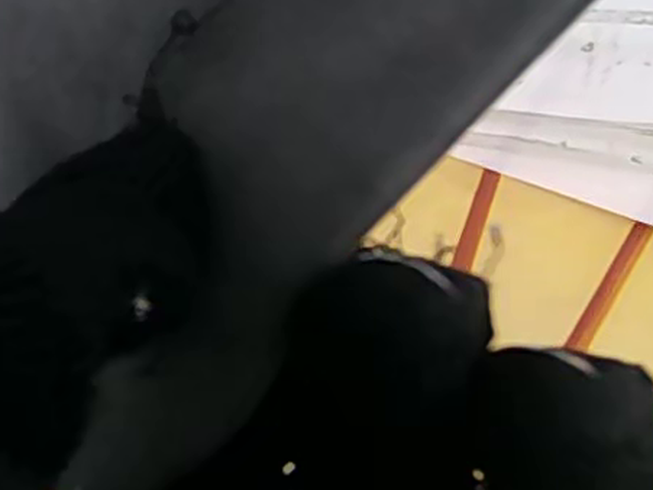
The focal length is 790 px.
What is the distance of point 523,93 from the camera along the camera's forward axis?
0.449 metres

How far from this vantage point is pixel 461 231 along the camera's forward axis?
57.4 cm

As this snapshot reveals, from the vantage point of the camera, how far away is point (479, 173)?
1.943 ft

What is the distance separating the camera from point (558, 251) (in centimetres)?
56.2

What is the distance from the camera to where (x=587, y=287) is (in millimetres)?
549

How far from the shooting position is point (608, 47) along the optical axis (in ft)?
1.218

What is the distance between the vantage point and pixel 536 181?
1.876ft

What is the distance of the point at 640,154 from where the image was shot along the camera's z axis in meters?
0.464
